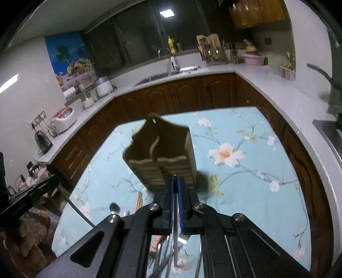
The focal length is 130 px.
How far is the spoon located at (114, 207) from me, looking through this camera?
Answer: Approximately 31.9 centimeters.
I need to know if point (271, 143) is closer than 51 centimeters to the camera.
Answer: Yes.
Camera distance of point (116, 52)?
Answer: Approximately 162.7 centimeters.
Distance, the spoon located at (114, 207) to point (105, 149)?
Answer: Approximately 34.4 centimeters.
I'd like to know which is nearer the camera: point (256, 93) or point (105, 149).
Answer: Point (105, 149).
